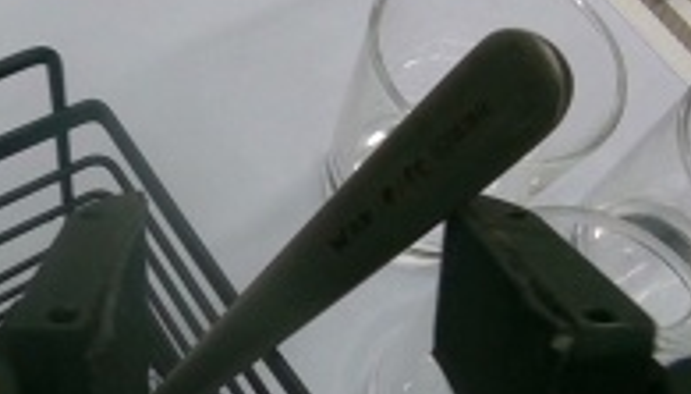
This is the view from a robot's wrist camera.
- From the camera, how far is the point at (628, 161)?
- The depth is 25.2 cm.
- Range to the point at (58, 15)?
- About 29.4 cm from the camera.
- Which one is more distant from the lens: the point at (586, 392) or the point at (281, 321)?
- That's the point at (281, 321).
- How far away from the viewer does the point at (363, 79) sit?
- Its depth is about 22.2 cm.
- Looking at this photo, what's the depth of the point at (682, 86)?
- It's 35.2 cm away.
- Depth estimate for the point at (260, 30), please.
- I'd say 31.4 cm.
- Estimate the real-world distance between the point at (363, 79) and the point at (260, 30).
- Close to 10.7 cm.
